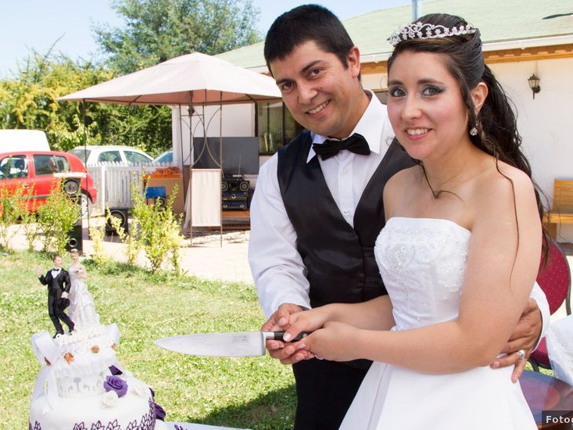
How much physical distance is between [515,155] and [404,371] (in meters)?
0.68

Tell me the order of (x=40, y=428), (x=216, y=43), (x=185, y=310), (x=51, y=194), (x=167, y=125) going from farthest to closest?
(x=216, y=43) → (x=167, y=125) → (x=51, y=194) → (x=185, y=310) → (x=40, y=428)

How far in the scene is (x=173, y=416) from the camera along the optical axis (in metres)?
4.20

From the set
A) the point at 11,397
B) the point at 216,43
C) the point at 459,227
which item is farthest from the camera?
the point at 216,43

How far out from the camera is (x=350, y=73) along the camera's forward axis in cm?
239

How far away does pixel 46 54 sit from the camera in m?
28.0

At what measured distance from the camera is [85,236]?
12280 millimetres

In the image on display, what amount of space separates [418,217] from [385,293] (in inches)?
21.2

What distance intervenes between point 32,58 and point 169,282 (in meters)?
22.8

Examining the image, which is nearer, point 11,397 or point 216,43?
point 11,397

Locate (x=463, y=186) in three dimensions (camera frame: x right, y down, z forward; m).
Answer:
(0.47, -0.08, 1.71)

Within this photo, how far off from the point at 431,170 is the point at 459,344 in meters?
0.50

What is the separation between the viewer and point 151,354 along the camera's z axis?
5377 mm

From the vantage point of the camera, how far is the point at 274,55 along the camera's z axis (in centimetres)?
231

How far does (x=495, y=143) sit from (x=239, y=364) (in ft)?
12.6

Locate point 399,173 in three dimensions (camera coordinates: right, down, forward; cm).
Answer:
(36, -13, 203)

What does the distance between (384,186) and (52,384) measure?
127 cm

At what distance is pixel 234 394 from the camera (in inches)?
181

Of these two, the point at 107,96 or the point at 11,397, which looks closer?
the point at 11,397

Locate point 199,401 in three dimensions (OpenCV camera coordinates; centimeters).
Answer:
(-60, 128, 445)

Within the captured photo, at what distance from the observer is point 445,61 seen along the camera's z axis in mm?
1656

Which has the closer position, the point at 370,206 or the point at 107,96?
the point at 370,206

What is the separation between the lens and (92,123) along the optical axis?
1012 inches
